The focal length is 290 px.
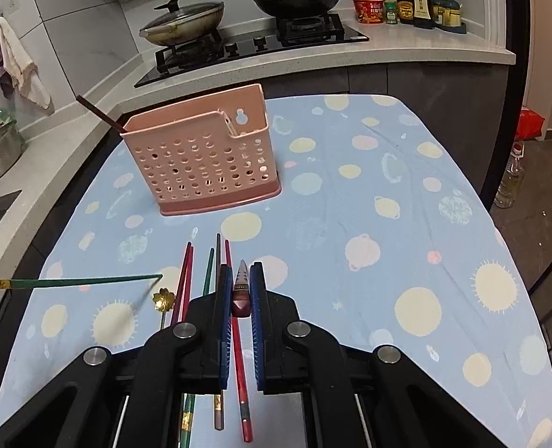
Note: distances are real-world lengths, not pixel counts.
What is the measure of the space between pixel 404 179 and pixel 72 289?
0.51 meters

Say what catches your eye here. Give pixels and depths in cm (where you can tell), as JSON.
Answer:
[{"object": "gold flower spoon", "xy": [164, 300], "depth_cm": 30.7}, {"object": "green chopstick", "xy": [86, 281]}, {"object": "blue spotted tablecloth", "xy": [404, 188], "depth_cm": 38.1}]

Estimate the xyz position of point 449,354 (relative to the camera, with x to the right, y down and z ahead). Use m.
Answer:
(0.171, 0.128, 0.224)

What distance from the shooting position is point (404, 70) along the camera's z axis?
69.8cm

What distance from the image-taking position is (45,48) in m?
0.55

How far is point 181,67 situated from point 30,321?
840 millimetres

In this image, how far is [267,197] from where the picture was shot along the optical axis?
40.9 centimetres

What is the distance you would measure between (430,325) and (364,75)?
70.2cm

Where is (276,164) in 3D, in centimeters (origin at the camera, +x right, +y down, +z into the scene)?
(0.1, -9.4, 45.9)

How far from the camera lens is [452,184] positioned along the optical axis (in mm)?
369

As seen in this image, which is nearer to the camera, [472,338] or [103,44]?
[472,338]

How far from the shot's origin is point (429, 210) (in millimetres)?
347

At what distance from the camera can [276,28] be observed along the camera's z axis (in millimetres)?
963

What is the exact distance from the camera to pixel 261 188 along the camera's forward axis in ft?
1.32

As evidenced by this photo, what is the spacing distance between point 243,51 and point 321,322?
0.85 metres

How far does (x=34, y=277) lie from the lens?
1.326 feet

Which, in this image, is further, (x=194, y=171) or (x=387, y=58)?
(x=387, y=58)

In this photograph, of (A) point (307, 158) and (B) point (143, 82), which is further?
(B) point (143, 82)
